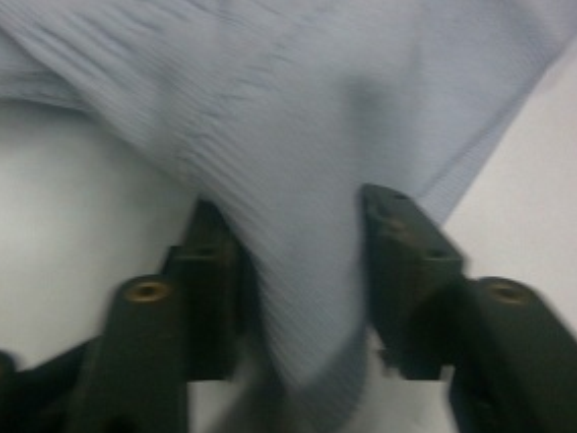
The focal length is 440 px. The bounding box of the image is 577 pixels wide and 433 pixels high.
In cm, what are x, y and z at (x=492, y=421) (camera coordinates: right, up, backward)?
(2.7, -2.8, -6.2)

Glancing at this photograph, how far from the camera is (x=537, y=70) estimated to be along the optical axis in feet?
0.446

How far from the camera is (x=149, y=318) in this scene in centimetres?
6.4

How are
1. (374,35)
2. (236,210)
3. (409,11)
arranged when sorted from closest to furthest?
(236,210) < (374,35) < (409,11)

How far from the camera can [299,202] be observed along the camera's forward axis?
0.086 m

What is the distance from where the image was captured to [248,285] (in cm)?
8.8

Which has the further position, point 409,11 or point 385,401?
point 409,11

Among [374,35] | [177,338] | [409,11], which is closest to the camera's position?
[177,338]

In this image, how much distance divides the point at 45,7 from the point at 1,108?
5.3 centimetres

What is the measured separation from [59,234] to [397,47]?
99 mm

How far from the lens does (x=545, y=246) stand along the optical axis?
4.85 inches

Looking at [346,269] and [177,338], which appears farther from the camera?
[346,269]

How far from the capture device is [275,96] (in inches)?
3.44

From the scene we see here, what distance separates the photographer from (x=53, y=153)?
0.118 m

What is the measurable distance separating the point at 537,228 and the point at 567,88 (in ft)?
0.173

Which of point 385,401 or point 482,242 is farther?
point 482,242

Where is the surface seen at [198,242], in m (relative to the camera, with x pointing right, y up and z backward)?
(-0.016, -0.005, -0.079)

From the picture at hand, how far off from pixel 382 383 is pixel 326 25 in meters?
0.078

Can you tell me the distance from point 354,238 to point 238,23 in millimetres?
51

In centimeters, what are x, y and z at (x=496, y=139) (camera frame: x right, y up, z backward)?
(5.8, 2.2, -12.6)

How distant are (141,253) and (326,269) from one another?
52mm

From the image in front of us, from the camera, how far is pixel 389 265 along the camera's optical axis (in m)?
0.083

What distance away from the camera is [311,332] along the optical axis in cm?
8.3
